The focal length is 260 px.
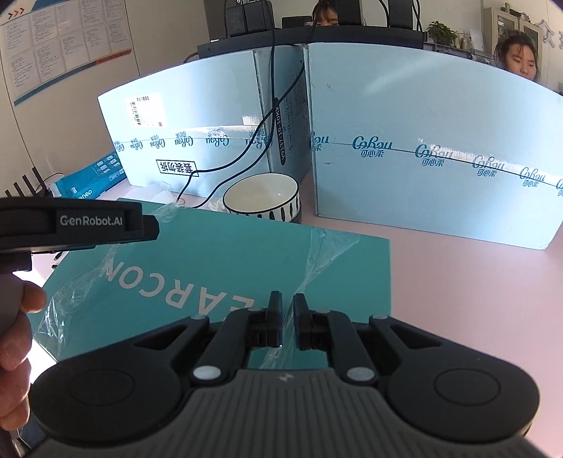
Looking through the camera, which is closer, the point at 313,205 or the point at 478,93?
the point at 478,93

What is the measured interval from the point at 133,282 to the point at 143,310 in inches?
1.09

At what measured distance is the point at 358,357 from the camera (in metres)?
0.062

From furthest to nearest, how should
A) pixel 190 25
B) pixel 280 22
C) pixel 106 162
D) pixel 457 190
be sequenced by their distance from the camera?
pixel 280 22
pixel 190 25
pixel 106 162
pixel 457 190

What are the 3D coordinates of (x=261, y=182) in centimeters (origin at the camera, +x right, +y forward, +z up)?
(-3.5, 40.9, 8.1)

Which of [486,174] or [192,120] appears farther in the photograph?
[192,120]

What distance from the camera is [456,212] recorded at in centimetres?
33.8

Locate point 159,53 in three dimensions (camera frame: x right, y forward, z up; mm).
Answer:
(-1184, 1851, 1713)

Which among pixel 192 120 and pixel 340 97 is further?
pixel 192 120

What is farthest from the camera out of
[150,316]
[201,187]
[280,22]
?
[280,22]

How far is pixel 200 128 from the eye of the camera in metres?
0.411

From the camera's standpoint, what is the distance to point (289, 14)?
2.859m

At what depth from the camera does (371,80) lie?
26.6 cm

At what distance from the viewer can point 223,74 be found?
323 millimetres

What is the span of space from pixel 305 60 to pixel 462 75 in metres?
0.196

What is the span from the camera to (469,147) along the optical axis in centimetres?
26.9

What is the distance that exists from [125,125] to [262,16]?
0.383 meters

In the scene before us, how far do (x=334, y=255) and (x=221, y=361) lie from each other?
0.132 metres

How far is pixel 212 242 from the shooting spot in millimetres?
194

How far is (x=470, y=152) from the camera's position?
27.1 cm

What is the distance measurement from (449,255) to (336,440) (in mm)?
391

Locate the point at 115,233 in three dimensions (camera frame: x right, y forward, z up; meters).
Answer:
(-0.076, 0.100, 0.000)

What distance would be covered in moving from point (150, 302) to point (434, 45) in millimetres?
3875
